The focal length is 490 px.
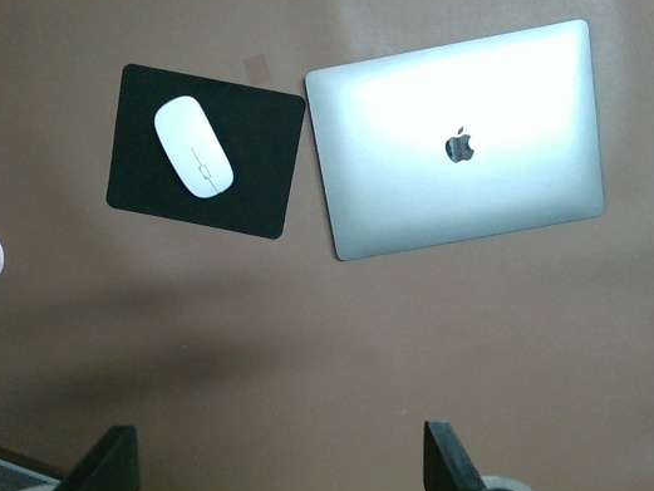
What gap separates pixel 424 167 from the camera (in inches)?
21.17

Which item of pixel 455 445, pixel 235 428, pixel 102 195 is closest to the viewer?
pixel 455 445

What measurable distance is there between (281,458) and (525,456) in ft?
0.987

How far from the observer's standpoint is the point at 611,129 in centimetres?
53.5

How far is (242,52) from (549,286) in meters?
0.434

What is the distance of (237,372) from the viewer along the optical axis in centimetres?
58.6

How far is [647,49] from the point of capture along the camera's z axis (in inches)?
20.53

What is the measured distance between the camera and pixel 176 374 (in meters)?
0.587

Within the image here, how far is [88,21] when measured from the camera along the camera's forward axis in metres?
0.522

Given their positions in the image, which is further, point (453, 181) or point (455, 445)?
point (453, 181)

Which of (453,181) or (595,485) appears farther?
(595,485)

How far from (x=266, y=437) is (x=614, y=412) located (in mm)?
423

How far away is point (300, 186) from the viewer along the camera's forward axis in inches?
21.60

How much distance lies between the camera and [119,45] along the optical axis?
0.526m

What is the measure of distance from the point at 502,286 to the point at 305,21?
368mm

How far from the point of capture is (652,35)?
519 millimetres

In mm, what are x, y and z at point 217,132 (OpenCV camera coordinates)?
(-122, -126, 539)

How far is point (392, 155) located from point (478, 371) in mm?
276

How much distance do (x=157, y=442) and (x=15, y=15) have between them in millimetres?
522

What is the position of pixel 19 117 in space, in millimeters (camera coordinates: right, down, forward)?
(-349, -145, 539)

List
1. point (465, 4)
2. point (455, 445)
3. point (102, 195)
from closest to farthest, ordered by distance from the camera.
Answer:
point (455, 445) < point (465, 4) < point (102, 195)

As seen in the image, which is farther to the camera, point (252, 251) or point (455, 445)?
point (252, 251)

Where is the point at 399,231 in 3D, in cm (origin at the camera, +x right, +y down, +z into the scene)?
(8.2, -1.5, 55.0)
